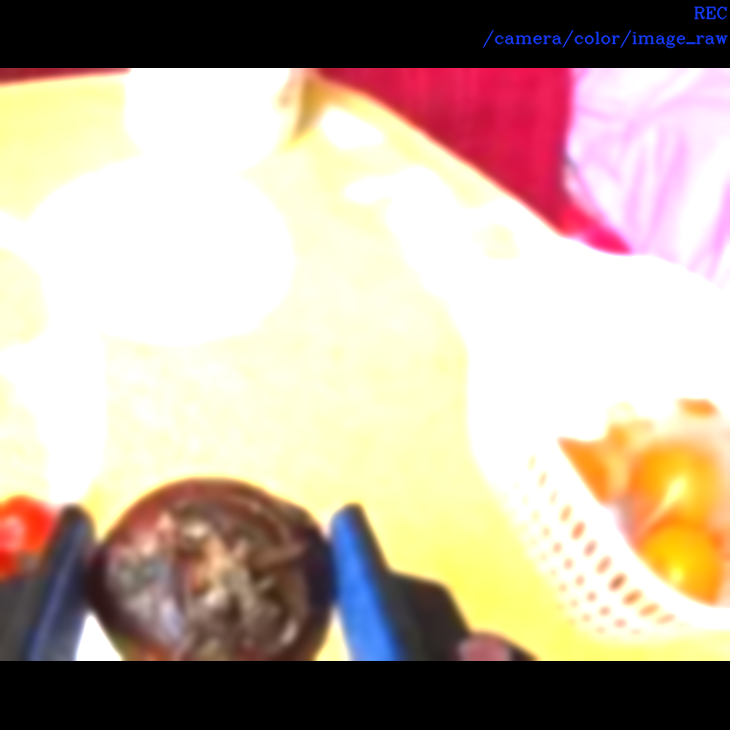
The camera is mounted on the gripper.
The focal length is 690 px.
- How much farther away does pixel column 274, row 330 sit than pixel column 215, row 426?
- roughly 51 mm
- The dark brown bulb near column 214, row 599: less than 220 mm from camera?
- yes
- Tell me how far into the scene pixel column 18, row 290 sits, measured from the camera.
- roughly 285 mm
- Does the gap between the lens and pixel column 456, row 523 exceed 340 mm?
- no
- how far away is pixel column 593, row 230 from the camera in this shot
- roughly 1344 mm
